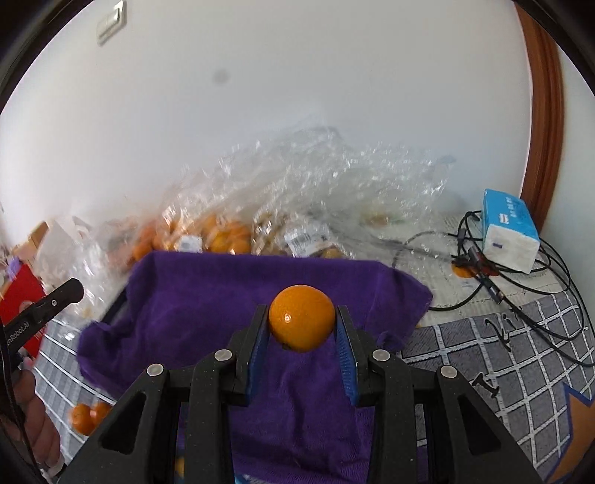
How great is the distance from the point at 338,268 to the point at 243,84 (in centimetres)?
29.8

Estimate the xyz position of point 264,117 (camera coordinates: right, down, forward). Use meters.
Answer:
(-0.056, -0.205, 0.300)

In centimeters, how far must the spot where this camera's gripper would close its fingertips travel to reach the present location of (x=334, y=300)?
10.8

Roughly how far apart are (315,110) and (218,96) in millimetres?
155

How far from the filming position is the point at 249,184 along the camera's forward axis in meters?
0.319

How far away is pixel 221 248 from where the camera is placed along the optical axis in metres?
0.298

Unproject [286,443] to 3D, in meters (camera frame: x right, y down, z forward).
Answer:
(-0.011, 0.141, 0.128)

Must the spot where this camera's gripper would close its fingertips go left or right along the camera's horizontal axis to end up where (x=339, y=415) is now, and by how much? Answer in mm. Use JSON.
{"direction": "right", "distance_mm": 28}

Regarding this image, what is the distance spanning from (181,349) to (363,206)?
275mm

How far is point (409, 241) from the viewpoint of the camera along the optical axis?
0.912 ft

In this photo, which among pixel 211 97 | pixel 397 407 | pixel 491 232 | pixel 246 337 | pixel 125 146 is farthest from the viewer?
pixel 125 146

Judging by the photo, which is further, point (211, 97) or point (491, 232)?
point (211, 97)

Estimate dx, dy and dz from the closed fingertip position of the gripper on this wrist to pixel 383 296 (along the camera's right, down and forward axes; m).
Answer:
(0.073, 0.002, 0.066)

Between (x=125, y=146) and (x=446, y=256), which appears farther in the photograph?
(x=125, y=146)

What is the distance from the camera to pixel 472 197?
329mm

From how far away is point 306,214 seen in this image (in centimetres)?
28.7

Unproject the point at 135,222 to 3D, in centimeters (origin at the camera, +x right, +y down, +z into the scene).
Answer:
(-32.3, -6.1, 35.8)

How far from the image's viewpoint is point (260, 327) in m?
0.095

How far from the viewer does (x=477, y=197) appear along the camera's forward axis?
1.073ft

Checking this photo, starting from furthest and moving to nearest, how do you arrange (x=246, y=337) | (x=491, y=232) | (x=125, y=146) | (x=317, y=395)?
(x=125, y=146)
(x=491, y=232)
(x=317, y=395)
(x=246, y=337)

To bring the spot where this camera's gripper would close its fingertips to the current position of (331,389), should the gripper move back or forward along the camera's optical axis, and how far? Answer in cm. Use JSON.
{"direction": "forward", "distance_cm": 3.1}

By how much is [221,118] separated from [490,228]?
1.376 feet

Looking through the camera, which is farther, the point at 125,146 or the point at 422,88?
the point at 125,146

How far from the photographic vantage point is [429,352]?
170 millimetres

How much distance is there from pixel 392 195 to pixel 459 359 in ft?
0.685

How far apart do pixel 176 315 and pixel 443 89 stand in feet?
1.614

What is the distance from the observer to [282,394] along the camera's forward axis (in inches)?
6.31
